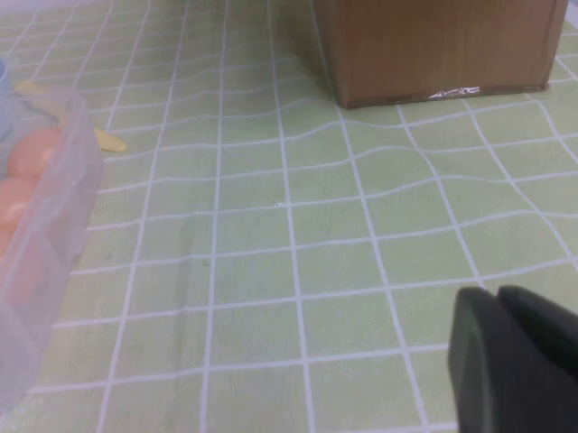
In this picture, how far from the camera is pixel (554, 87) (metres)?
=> 0.421 m.
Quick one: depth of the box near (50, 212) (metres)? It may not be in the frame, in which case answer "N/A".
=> 0.291 m.
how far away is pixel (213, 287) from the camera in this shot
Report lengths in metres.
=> 0.306 m.
